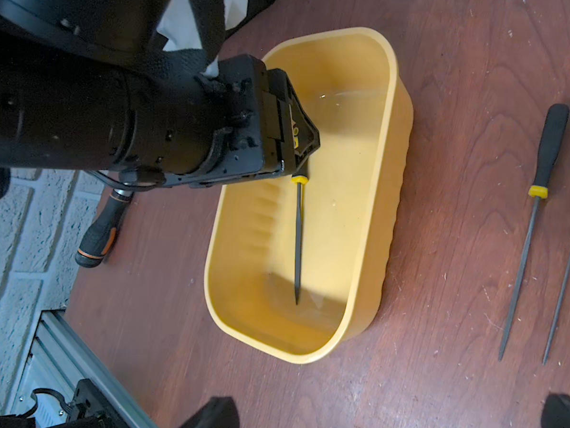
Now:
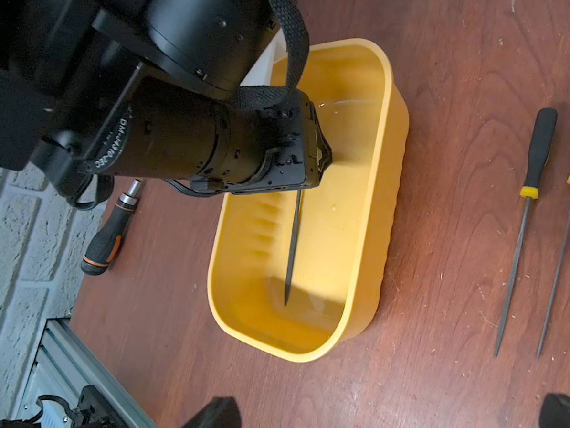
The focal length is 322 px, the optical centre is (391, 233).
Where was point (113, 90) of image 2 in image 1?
moved
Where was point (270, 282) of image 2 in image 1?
[269, 278]
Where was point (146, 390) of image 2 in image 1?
[142, 385]
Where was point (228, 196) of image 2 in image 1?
[223, 189]
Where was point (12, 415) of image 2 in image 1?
[6, 407]
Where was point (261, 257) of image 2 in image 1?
[259, 252]
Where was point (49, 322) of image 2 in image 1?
[44, 314]
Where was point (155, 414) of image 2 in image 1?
[152, 410]
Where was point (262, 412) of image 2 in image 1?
[260, 411]
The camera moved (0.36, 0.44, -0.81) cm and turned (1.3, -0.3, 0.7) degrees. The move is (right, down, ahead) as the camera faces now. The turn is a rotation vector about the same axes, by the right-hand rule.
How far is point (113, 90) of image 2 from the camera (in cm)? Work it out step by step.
Match in image 1: it moved, so can't triangulate
Estimated depth ≈ 13.6 cm
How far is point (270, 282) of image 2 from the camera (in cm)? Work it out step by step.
Match in image 1: (269, 278)
Lens distortion: small
Without the rotation = (269, 278) rotated by (-1.3, 0.3, -0.7) degrees = (271, 287)
Parallax in y = 287 - 282 = 5 px, too small to triangulate
Estimated depth ≈ 34.2 cm
